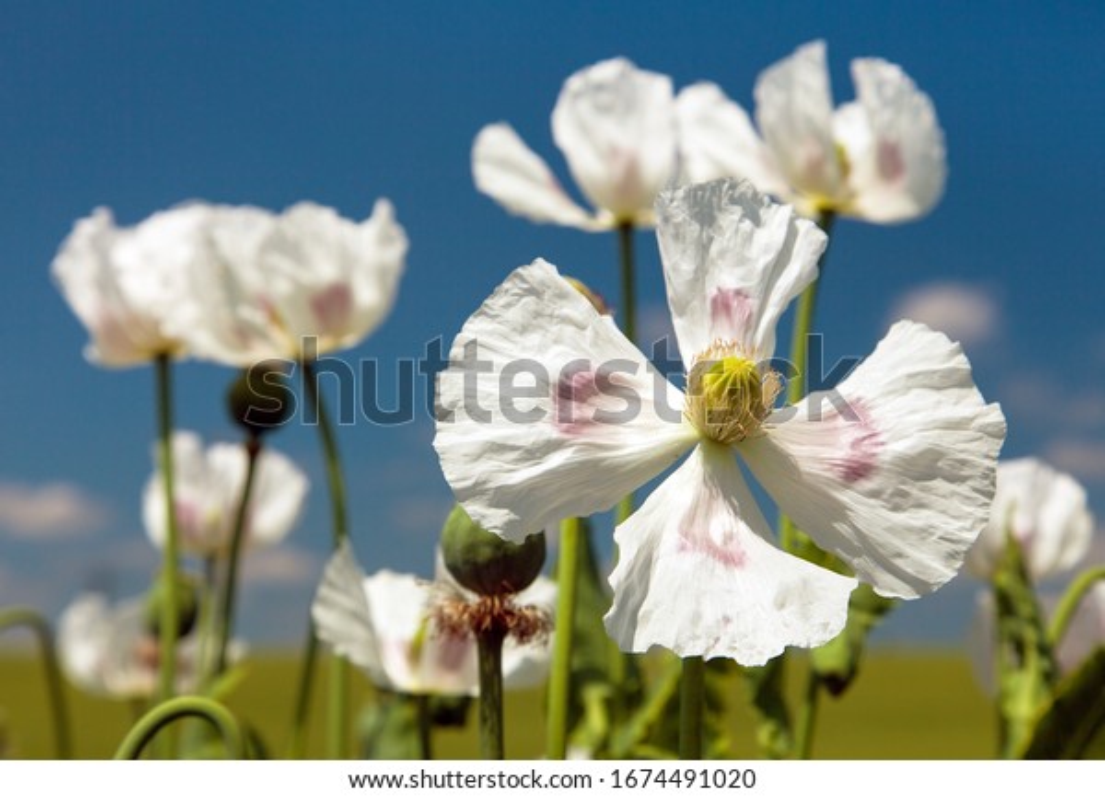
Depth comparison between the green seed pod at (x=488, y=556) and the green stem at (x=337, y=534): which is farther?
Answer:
The green stem is further away.
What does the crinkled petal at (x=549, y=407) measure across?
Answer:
2 inches, roughly.
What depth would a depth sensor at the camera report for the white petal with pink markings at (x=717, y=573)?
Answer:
Approximately 15 inches.
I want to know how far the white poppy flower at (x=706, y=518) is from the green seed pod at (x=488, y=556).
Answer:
roughly 2 inches
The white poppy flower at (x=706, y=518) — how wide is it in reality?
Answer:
About 4 inches, judging by the image.
